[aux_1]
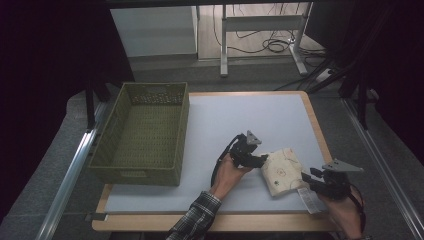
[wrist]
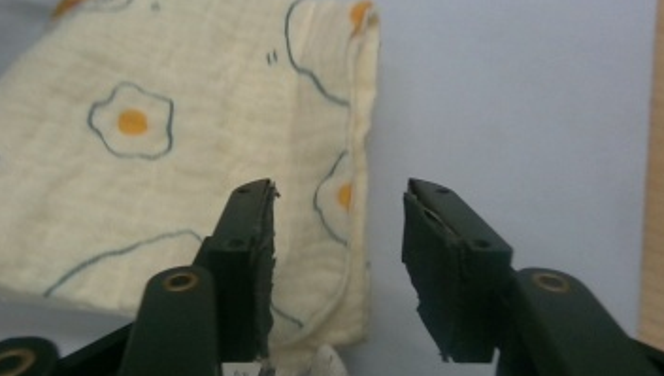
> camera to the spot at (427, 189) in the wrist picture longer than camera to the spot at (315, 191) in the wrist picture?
No.
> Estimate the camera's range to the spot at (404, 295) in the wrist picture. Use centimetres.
13.7 centimeters.
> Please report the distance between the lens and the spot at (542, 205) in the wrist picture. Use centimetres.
15.6 centimeters.
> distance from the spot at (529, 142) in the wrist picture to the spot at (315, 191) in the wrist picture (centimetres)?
9.8 centimeters.
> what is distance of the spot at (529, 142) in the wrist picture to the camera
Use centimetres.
17.1 centimeters.
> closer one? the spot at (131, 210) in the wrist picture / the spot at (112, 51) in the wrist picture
The spot at (131, 210) in the wrist picture.
